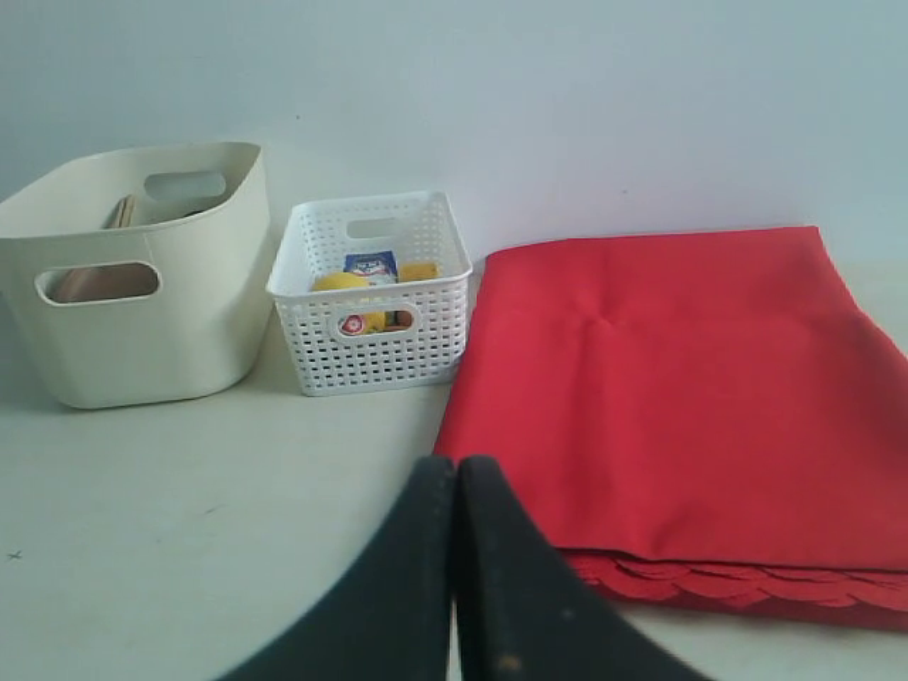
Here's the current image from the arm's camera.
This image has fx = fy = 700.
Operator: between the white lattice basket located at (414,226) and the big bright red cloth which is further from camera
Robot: The white lattice basket
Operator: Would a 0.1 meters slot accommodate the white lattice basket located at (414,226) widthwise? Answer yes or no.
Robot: No
